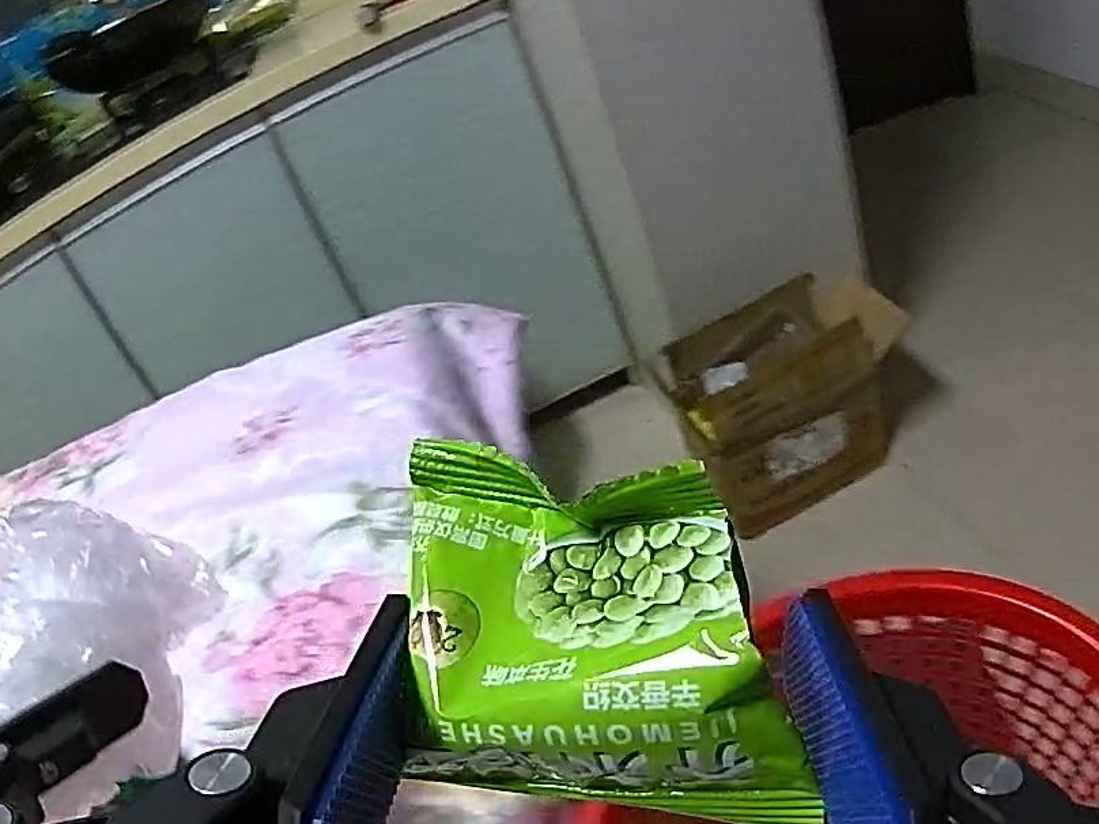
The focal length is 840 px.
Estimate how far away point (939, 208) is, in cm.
169.7
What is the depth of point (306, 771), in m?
0.076
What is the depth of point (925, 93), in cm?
210.1
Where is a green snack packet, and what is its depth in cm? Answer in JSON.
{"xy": [581, 643], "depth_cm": 9.6}
